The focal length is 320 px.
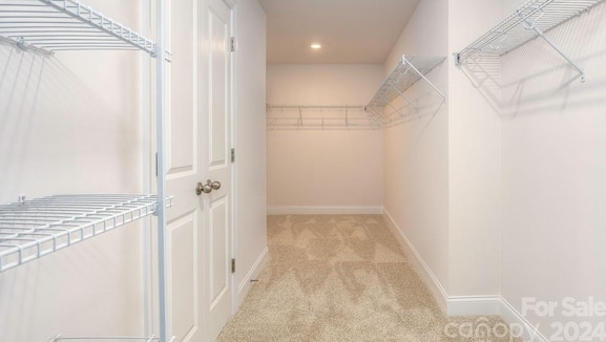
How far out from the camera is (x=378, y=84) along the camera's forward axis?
17.0 ft

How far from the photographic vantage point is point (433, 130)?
2.47 meters

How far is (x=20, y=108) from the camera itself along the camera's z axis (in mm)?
750

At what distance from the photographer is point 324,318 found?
2097mm

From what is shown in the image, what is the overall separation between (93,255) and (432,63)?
239 centimetres

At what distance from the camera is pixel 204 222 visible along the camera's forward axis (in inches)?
68.3

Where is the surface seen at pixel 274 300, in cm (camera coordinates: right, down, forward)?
(-21, 95, 234)

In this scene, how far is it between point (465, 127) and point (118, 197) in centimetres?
202

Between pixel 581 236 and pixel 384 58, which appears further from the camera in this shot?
pixel 384 58

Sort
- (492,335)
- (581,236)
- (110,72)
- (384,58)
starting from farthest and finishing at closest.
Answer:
(384,58) → (492,335) → (581,236) → (110,72)

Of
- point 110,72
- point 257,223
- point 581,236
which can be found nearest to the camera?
point 110,72

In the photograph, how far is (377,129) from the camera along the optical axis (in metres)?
5.22

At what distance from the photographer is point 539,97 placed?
1.70m

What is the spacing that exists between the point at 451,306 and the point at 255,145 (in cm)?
188

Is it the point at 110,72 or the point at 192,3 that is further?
the point at 192,3

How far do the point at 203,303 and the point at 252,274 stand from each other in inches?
37.9

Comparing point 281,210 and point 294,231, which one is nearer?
point 294,231

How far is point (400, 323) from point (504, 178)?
3.68ft

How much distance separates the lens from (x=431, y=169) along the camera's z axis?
2.53 metres

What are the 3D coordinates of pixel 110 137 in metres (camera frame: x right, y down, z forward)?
(-0.63, -0.11, 1.04)

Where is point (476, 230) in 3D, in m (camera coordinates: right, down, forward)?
(1.12, 0.39, 2.12)

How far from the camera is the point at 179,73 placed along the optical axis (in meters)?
1.46

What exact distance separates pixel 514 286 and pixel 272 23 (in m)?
3.12
